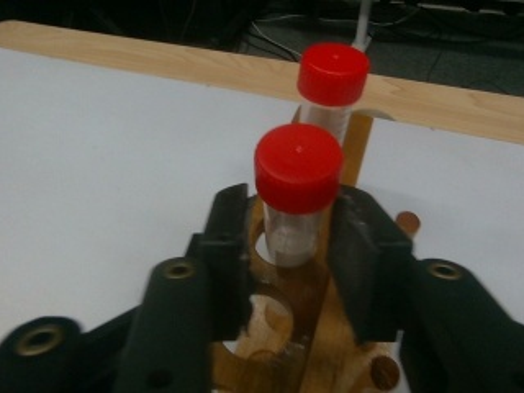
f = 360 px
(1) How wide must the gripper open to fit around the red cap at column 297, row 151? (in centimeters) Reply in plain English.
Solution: It measures about 1.6cm.
